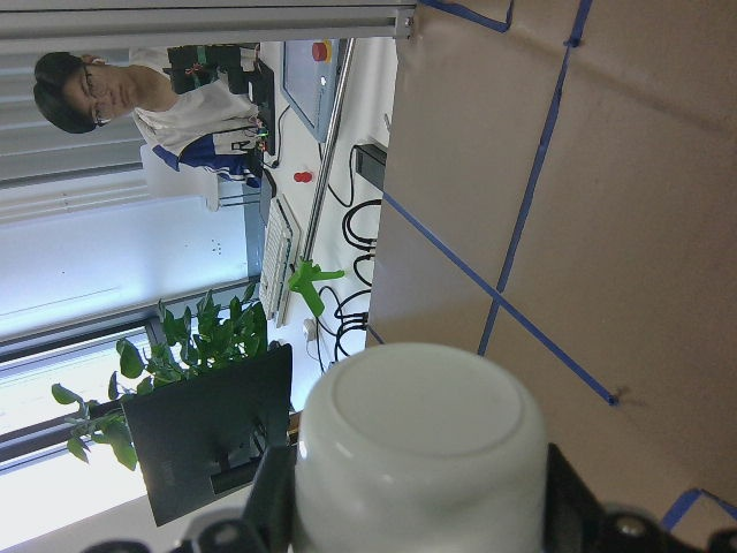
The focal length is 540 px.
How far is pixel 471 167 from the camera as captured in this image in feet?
1.817

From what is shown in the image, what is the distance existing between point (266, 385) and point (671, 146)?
86.4 centimetres

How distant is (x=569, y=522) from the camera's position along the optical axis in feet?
0.394

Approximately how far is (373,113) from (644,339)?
1.791 feet

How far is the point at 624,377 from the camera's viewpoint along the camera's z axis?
44.7cm

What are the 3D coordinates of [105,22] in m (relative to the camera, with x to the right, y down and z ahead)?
(-0.213, -0.204, 0.428)

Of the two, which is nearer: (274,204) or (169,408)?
(169,408)

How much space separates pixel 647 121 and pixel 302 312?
1061mm

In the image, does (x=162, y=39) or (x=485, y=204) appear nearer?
(x=162, y=39)

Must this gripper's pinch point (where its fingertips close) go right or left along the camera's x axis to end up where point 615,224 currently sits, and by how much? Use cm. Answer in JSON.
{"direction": "right", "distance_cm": 18.0}

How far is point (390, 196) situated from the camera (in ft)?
2.318

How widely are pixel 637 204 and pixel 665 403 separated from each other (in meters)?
0.158

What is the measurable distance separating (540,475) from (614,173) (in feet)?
1.147

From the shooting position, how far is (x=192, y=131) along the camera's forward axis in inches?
58.57

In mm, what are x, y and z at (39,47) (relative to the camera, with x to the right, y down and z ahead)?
(-259, -179, 416)

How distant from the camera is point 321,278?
1.051m

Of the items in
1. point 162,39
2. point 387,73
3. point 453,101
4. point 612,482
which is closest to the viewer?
point 162,39

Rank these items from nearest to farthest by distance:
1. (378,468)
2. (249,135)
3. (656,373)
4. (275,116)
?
(378,468)
(656,373)
(275,116)
(249,135)

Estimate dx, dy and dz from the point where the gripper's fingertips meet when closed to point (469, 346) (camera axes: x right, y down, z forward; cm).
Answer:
(10.5, 2.5, 47.4)

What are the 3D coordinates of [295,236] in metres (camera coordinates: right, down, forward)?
(-0.173, -0.091, 1.227)

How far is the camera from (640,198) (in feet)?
1.297

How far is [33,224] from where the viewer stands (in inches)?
126.35

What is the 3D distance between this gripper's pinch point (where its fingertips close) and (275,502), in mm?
50

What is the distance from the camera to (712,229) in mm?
355

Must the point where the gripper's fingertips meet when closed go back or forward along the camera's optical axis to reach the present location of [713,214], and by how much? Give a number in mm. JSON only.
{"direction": "forward", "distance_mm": 192}

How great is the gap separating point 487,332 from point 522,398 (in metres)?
0.487

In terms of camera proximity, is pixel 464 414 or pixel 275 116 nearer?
pixel 464 414
